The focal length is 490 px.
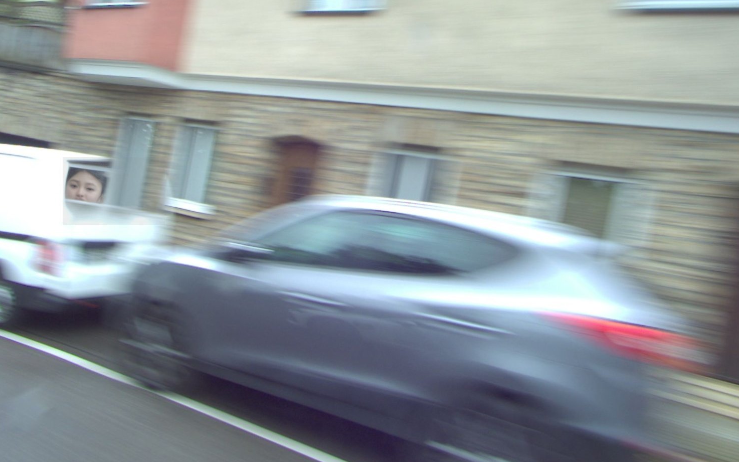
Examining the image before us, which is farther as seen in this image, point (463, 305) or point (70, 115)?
point (70, 115)

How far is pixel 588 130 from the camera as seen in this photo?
6.00 meters

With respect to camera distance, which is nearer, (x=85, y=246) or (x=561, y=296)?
(x=561, y=296)

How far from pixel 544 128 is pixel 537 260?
12.6ft

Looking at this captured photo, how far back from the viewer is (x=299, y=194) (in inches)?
309

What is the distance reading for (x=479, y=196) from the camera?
643 cm

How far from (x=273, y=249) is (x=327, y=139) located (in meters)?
3.97

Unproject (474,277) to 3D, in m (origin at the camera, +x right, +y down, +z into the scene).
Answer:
(0.59, 0.26, 2.87)

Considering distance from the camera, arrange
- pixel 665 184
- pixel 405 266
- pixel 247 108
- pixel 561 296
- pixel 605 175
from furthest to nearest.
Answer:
pixel 247 108, pixel 605 175, pixel 665 184, pixel 405 266, pixel 561 296

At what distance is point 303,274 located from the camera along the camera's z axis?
3.26 metres

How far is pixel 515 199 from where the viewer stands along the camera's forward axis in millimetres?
6222

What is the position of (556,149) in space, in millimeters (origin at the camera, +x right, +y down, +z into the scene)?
(2225, -936, 6087)

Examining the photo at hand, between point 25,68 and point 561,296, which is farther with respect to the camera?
point 25,68

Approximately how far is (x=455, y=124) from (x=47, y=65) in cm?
876

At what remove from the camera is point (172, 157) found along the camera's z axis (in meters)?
8.53

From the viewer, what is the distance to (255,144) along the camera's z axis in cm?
781

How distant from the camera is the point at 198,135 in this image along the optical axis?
895 cm

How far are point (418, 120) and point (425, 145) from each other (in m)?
0.35

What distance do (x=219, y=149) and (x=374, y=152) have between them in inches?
111

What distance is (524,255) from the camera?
117 inches

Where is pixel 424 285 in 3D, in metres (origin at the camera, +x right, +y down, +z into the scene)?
(0.32, 0.31, 2.94)

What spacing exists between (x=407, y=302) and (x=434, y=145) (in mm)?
4104

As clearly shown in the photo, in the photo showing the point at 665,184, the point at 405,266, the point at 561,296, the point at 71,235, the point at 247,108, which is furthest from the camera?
the point at 247,108
